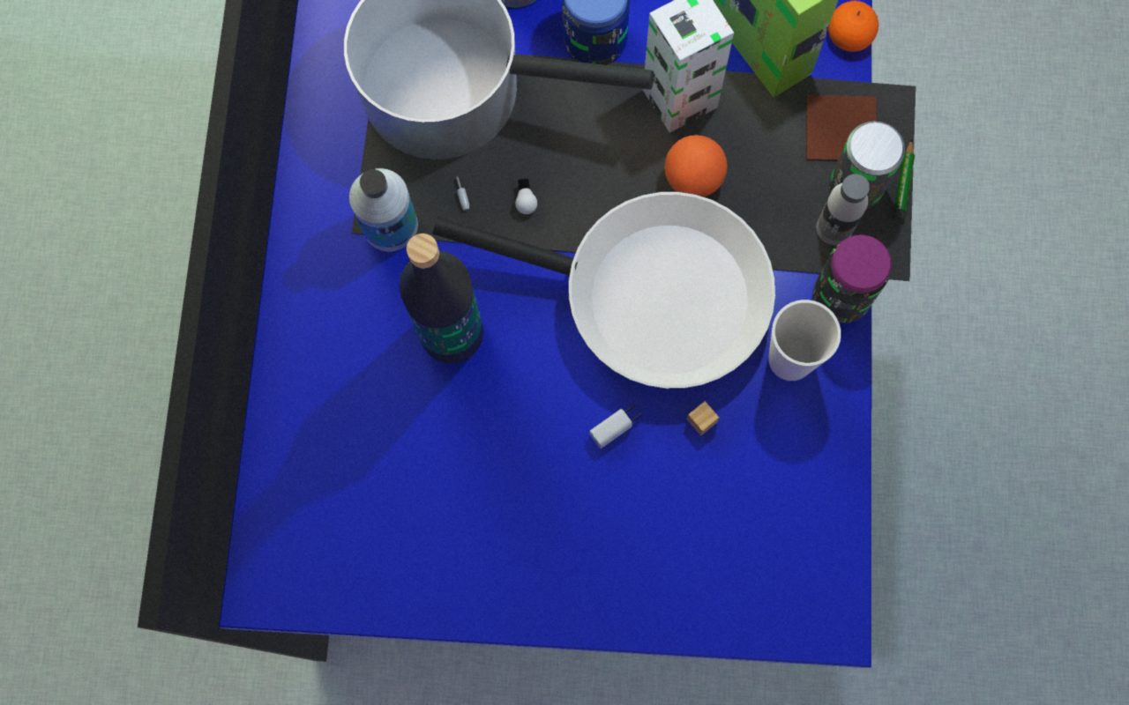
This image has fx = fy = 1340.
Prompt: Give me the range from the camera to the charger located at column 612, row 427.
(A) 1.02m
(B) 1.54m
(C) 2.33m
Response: (B)

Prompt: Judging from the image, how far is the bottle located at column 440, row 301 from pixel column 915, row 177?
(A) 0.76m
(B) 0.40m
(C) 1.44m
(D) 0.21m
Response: (C)

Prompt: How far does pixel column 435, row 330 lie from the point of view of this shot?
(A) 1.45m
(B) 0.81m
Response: (A)

